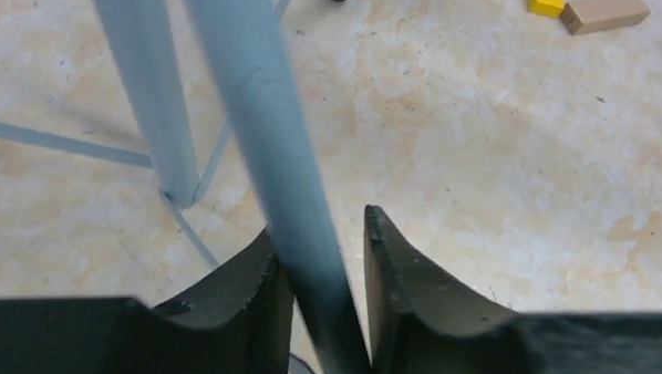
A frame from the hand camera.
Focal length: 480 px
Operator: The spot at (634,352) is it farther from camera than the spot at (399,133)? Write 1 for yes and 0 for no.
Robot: 0
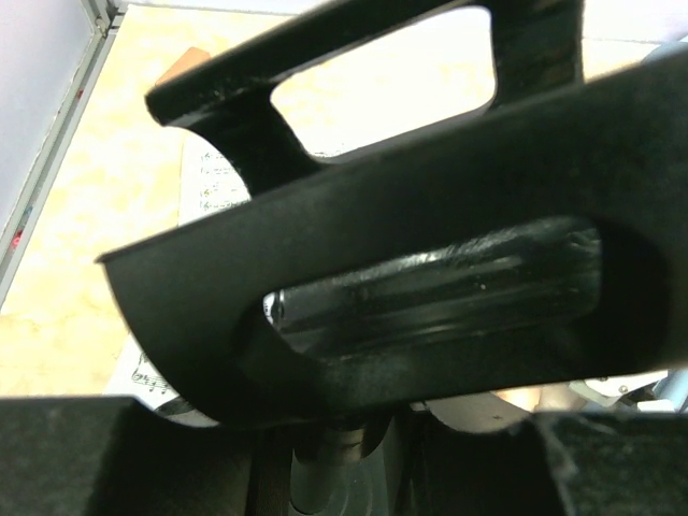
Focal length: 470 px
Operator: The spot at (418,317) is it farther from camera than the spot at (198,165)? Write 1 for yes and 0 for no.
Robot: 0
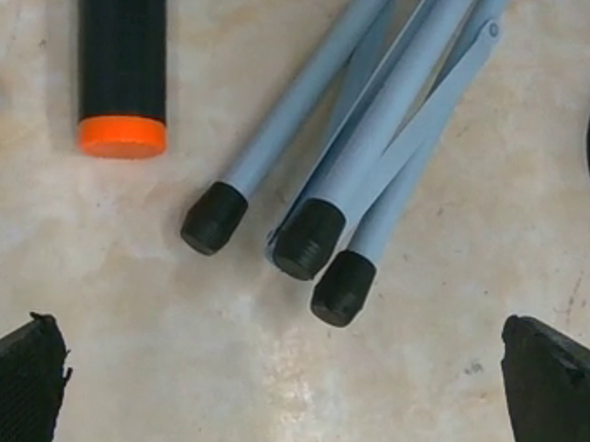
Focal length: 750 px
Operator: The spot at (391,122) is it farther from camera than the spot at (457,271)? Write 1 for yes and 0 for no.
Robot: 0
